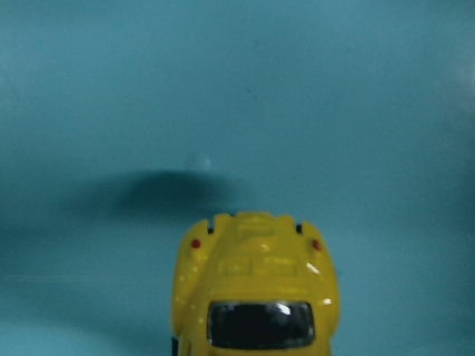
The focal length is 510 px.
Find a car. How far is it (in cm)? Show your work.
Position in the image: (256, 292)
Opposite edges: (171, 303), (338, 303)
Apparent size = 338 - 171 = 167 px
Physical size ~ 4.2 cm
Depth = focal length * physical size / apparent size = 510 * 4.2 / 167 = 12.8 cm
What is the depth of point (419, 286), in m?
0.184
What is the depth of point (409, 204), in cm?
18.0
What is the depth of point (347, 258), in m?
0.185
